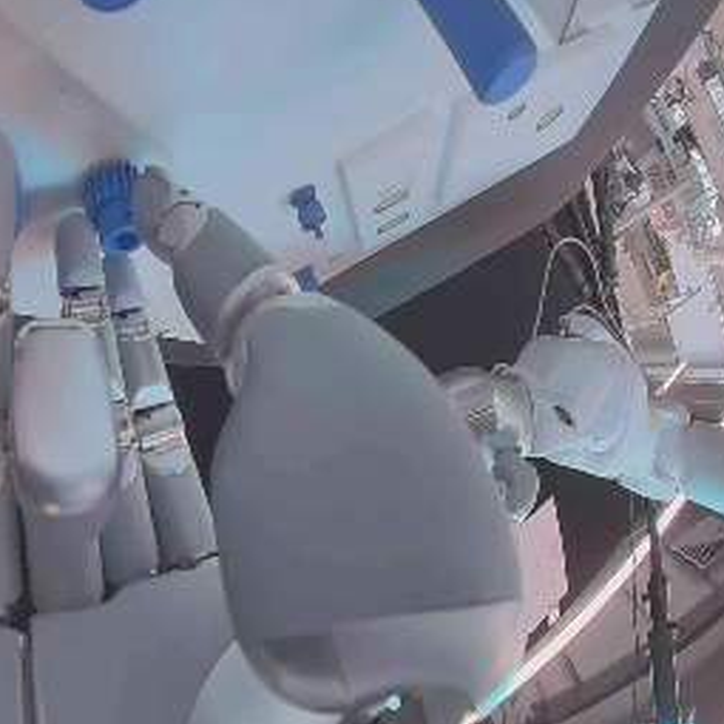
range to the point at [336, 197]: 0.215 meters
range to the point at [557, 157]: 0.376 meters
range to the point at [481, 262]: 0.760 meters
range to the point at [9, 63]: 0.051 meters
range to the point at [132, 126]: 0.091 meters
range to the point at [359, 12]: 0.094 meters
